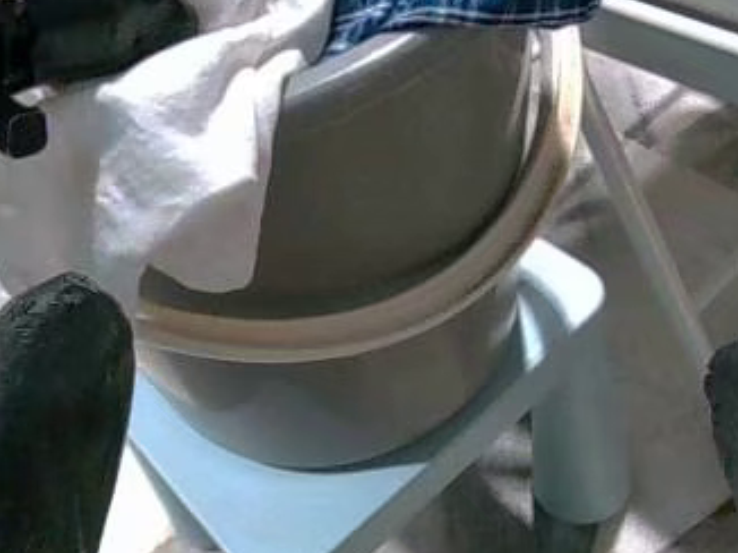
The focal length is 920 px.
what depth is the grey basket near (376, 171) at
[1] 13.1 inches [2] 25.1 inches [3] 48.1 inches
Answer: [1]
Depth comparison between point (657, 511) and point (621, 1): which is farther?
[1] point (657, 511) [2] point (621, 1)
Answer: [1]
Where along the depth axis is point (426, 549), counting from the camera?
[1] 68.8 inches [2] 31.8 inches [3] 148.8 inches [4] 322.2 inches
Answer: [2]
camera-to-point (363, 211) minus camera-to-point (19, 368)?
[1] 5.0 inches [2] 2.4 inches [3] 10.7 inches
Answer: [3]
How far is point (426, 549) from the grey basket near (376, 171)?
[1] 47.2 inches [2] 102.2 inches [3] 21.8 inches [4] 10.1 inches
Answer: [3]
